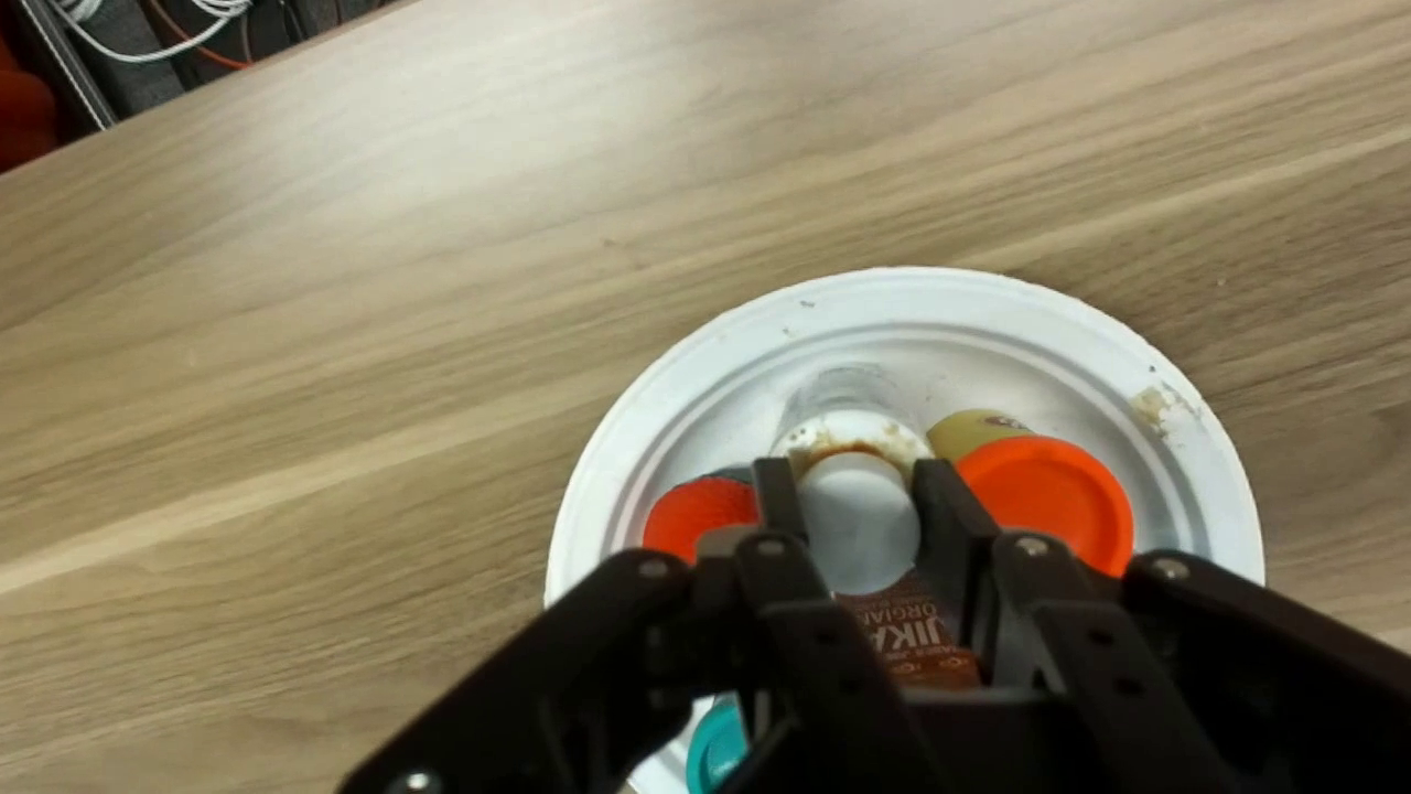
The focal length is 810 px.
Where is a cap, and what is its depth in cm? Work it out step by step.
Position in the image: (1045, 486)
Endpoints: (969, 453), (1132, 528)
Apparent size = √((1132 − 969)² + (528 − 453)²) = 179 px
Actual size ≈ 4.4 cm
Depth = focal length × actual size ÷ apparent size = 810 × 4.4 ÷ 179 = 19.9 cm
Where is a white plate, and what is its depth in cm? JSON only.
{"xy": [987, 343], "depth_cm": 23.5}
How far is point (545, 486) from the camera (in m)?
0.27
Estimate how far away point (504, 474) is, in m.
0.27
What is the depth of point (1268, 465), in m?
0.25
